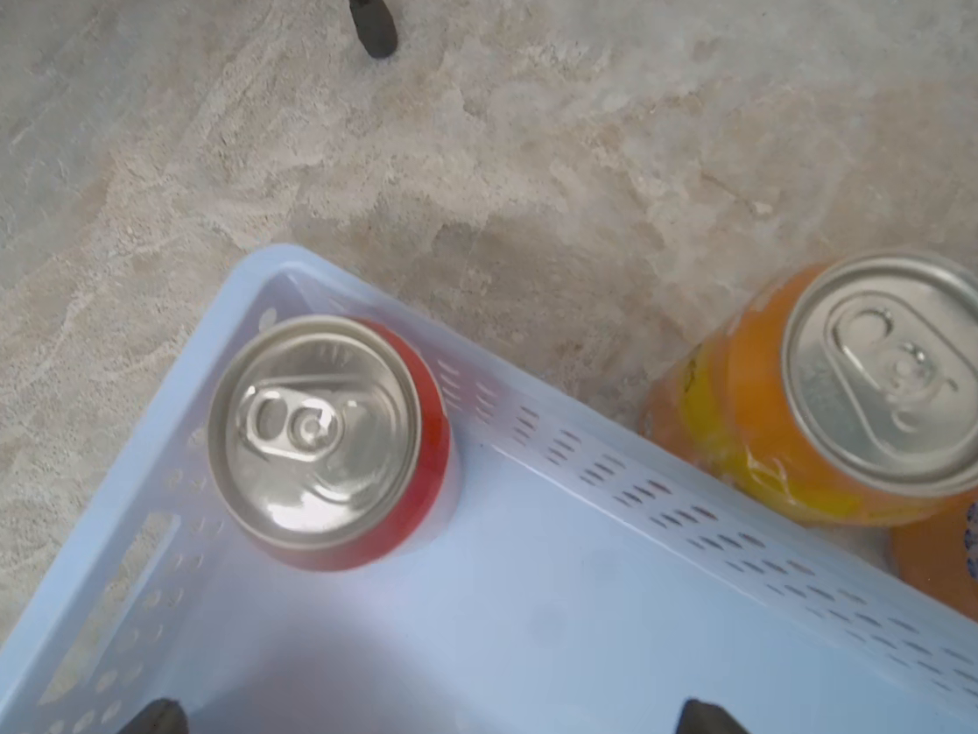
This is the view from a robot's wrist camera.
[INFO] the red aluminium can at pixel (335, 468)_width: 6.0cm
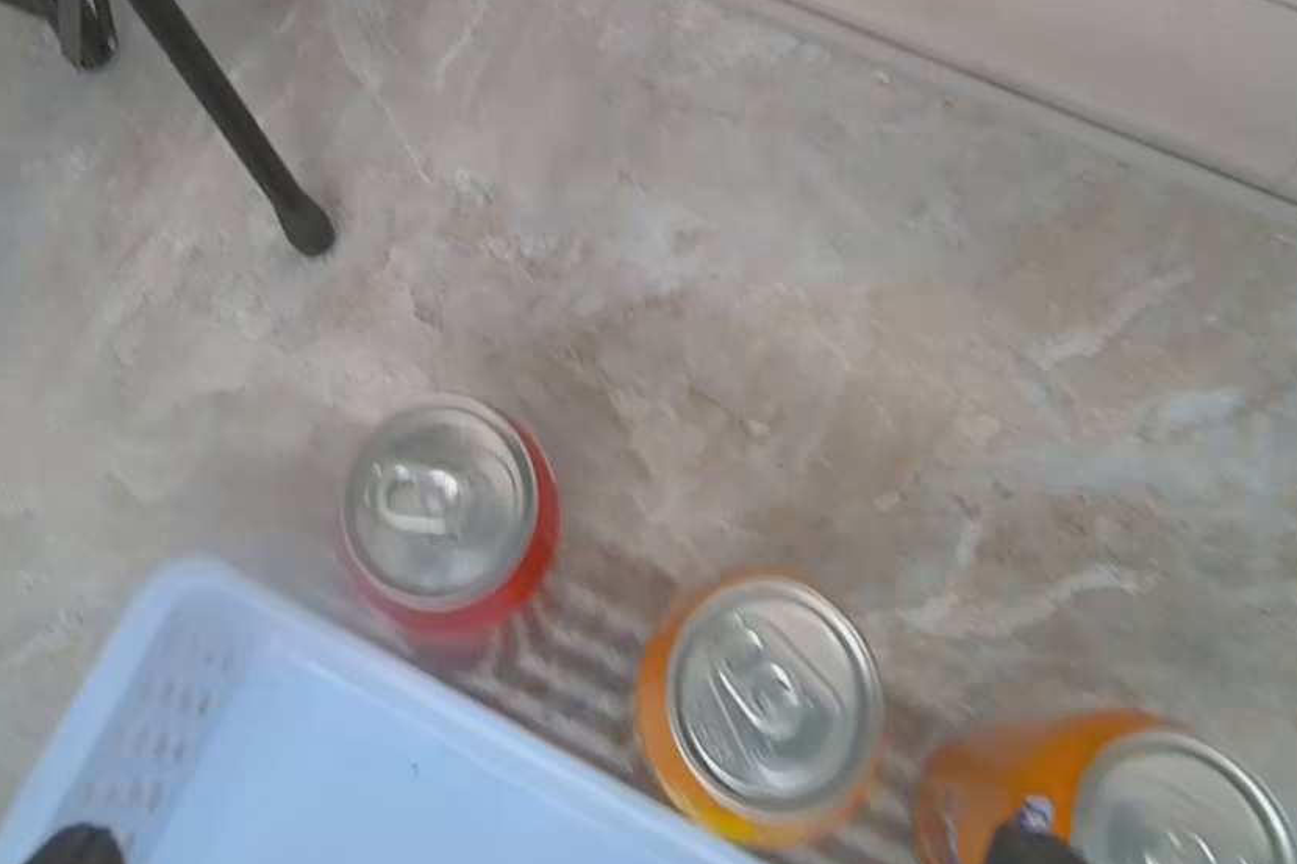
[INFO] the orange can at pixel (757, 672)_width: 6.2cm
